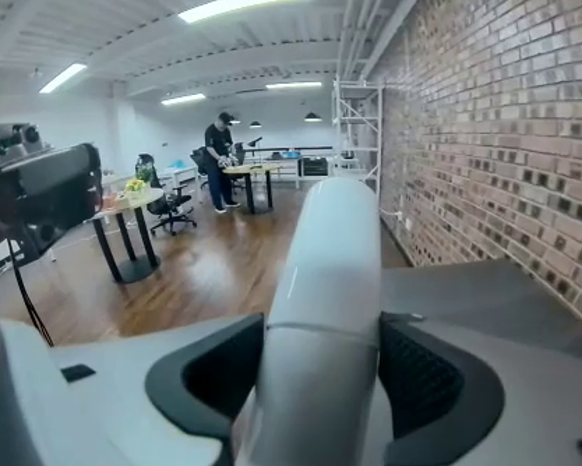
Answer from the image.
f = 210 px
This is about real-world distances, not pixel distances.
How far do you reckon the point at (455, 239) is from the point at (291, 403)? Use a full sentence.
Answer:
The direct distance between the point at (455, 239) and the point at (291, 403) works out to 1.37 m.
The point at (455, 239) — depth? Use a full sentence.
Answer:
The point at (455, 239) appears at a camera distance of 1.04 m.
Tell me the distance from the viewpoint to the point at (431, 214). Use a full sentence.
Answer:
The camera is separated from the point at (431, 214) by 1.33 m.
From where the camera sits, does the point at (165, 218) lie nearer than the point at (384, 28)?
Answer:
nope
whats closer to the camera the point at (291, 403) or the point at (344, 201)
Use a full sentence.
Answer:
Between the point at (344, 201) and the point at (291, 403), the nearer to the camera turns out to be the point at (291, 403).
Estimate how far from the lens the point at (427, 158) is. Use a full sentence.
Answer:
In this image, the depth of the point at (427, 158) is roughly 1.32 m.
If you measured straight from the point at (165, 218) to the point at (431, 214) with a ruler, what would you get? Use a full sentence.
Answer:
distance from the point at (165, 218) to the point at (431, 214) is roughly 3.66 m
